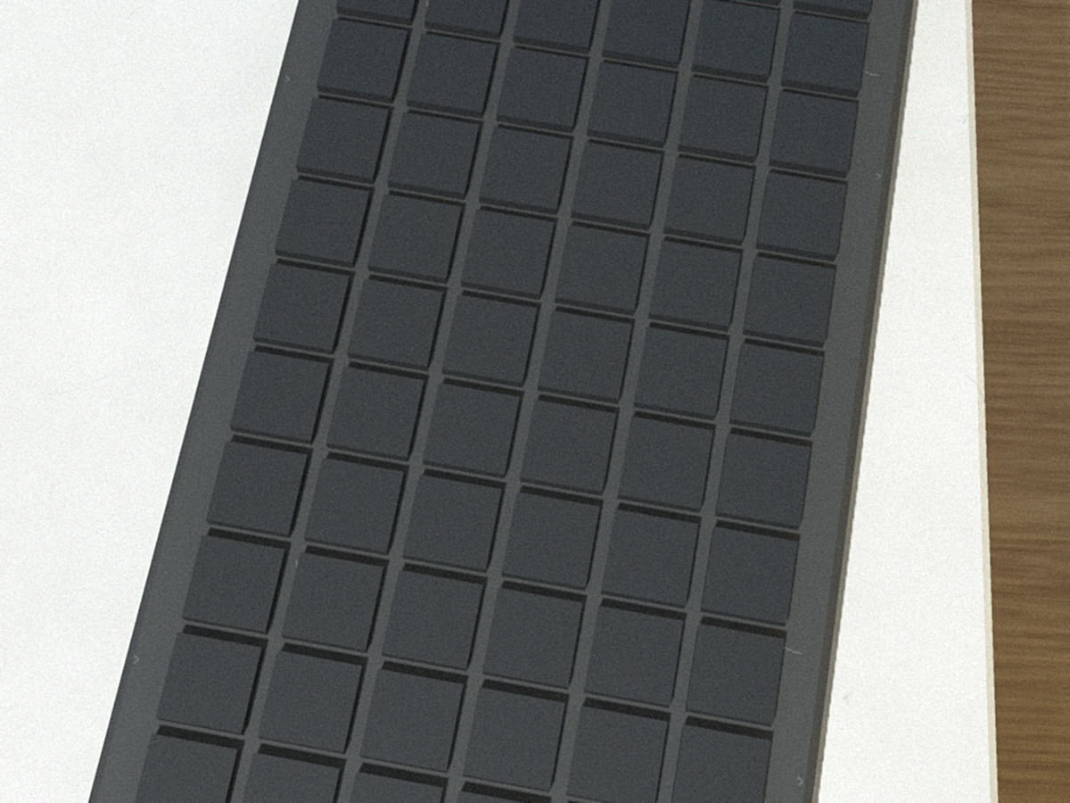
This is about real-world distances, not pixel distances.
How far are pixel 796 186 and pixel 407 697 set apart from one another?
129mm

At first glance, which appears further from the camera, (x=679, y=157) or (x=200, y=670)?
(x=679, y=157)

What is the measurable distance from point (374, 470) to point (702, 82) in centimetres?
10.7

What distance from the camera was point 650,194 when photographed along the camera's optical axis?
1.172 ft

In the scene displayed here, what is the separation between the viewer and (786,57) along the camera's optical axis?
1.207ft

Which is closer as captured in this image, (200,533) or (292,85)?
(200,533)

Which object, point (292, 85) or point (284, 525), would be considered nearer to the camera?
point (284, 525)

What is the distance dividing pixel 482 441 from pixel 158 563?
0.07 meters

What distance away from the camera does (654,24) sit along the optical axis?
0.37m

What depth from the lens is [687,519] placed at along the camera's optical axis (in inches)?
13.29

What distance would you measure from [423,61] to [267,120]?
1.37 inches

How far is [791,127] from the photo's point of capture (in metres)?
0.36

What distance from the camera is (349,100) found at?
0.37m

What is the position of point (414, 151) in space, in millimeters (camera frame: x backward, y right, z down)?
(-360, -25, -51)

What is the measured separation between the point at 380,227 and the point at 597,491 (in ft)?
0.23

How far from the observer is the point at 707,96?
0.36 meters

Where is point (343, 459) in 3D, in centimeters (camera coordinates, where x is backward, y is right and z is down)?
(-34.1, -3.7, 1.1)

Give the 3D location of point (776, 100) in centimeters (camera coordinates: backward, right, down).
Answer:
(-36.8, 5.0, -6.3)

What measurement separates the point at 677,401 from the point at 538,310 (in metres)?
0.03

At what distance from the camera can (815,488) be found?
1.114 ft

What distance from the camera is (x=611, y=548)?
13.09 inches
